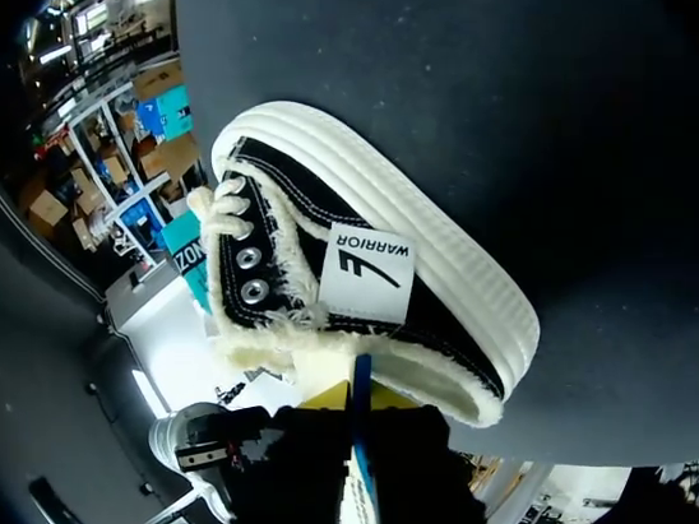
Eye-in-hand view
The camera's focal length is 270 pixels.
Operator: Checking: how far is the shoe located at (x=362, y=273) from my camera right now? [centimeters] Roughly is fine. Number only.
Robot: 10
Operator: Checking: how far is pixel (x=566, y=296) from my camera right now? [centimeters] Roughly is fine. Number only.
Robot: 9
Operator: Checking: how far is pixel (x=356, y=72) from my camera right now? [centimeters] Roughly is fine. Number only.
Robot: 10
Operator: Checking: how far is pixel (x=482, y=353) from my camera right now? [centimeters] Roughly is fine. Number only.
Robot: 9
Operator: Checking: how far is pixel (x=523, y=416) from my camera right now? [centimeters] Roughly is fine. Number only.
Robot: 15
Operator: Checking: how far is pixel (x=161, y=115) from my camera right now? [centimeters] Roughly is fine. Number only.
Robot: 91
